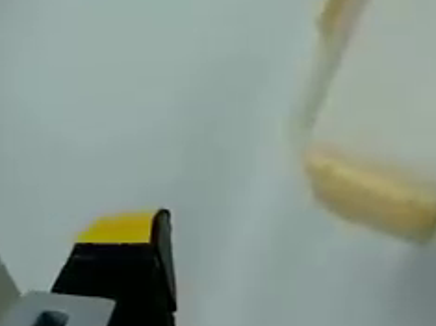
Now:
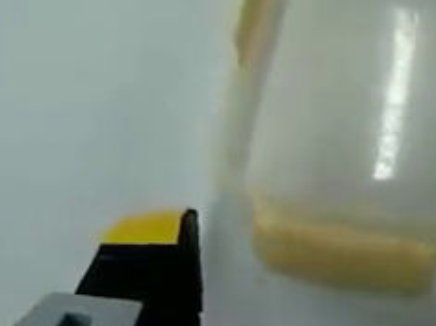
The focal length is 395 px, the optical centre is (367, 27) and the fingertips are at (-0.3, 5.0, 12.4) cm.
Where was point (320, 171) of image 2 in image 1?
[373, 132]
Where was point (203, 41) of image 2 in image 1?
[288, 36]
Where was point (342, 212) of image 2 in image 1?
[380, 164]
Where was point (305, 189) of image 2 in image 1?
[358, 143]
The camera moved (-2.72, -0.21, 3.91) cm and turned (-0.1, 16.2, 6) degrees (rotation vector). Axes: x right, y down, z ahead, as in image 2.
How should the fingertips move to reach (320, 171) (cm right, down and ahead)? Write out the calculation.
Match in image 1: (373, 132)
Lens distortion: small
With the camera's turn undone = (373, 132) rotated by (0.1, -16.2, -6) degrees = (270, 139)
Shift in x = 270 - 320 = -50 px
Pixels from centre = 270 - 367 = -97 px
Depth = (focal length * move right - pixels from centre * move ahead) / shift = (395 * (-2.72) - (-97) * 3.91) / (-50) = (-1074.4 - (-379.27)) / (-50) = -695.13 / (-50) = 13.9 cm
Right of the camera: about -1.8 cm
Down from the camera: about 5.3 cm
From the fingertips = (right, down, depth) - fingertips = (-1.8, 5.3, 13.9) - (-0.3, 5.0, 12.4) = (-1.5, 0.3, 1.5) cm
Between the fingers? maybe
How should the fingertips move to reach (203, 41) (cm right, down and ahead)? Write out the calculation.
Match in image 1: (288, 36)
Lens distortion: too large to triangulate
Depth: about 16.8 cm
Right of the camera: about -7.5 cm
Down from the camera: about 0.6 cm
From the fingertips = (right, down, depth) - fingertips = (-7.5, 0.6, 16.8) - (-0.3, 5.0, 12.4) = (-7.2, -4.4, 4.4) cm
Between the fingers? no
